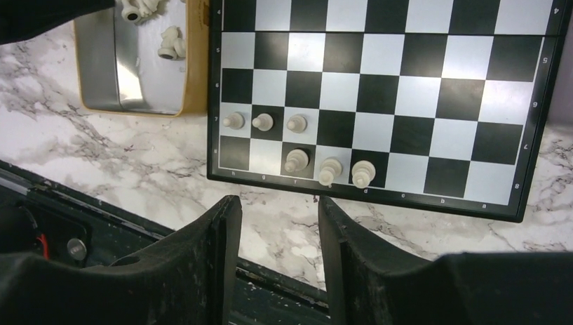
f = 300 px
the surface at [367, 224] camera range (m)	0.288
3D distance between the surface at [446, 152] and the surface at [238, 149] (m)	0.182
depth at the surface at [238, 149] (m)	0.292
